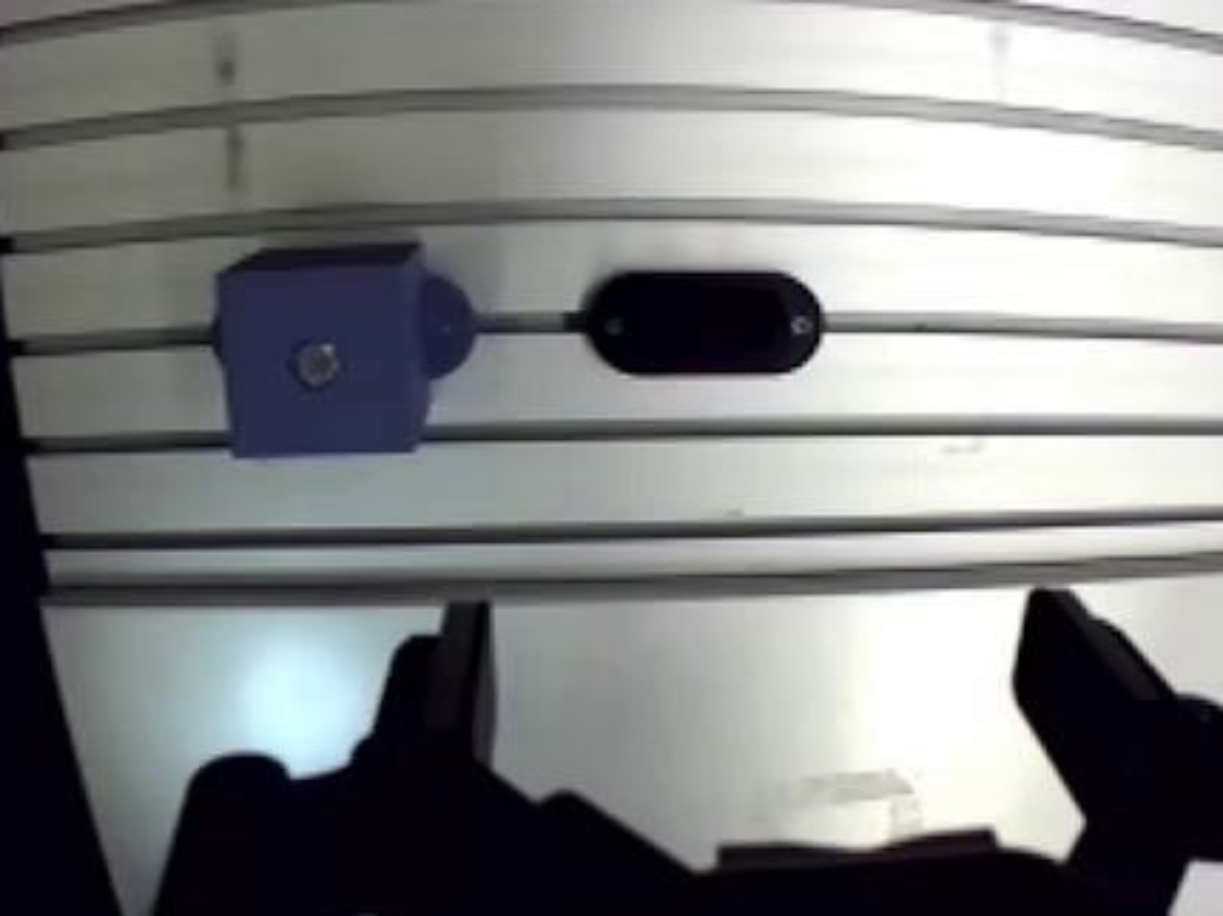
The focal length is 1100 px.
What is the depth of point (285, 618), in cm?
51.2
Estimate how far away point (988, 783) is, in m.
0.567
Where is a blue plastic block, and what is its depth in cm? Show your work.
Location: (345, 325)
Opposite edges: (341, 250), (351, 451)
Size in pixels = sqrt((351 - 341)^2 + (451 - 250)^2) = 201 px
Real size ≈ 7.9 cm
Depth = focal length * real size / size in pixels = 1100 * 7.9 / 201 = 43.2 cm
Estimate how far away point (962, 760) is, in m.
0.561
